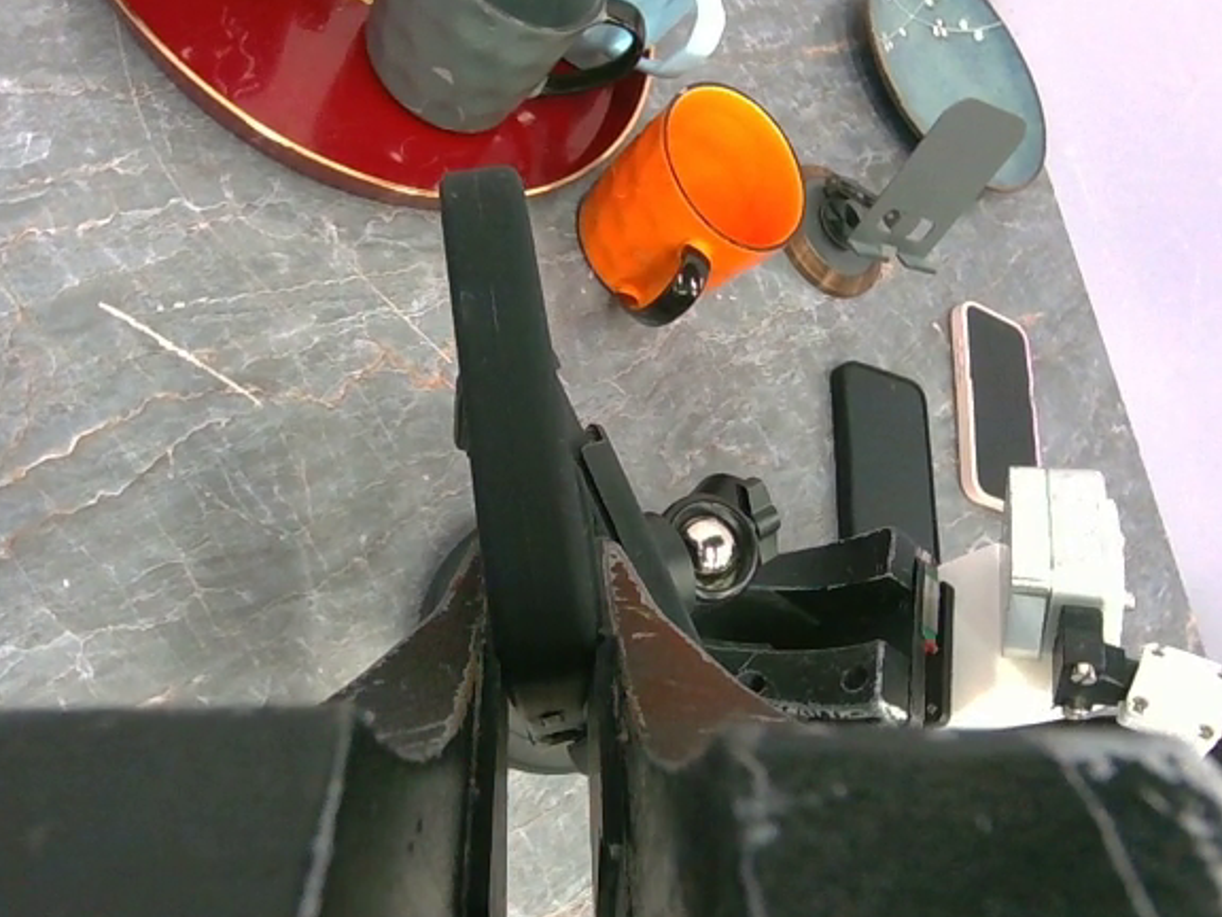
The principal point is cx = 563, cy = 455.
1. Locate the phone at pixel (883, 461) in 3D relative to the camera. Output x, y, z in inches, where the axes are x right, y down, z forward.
(7.7, 0.2, 19.9)
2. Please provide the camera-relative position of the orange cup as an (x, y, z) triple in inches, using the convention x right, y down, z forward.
(2.8, -6.1, 17.6)
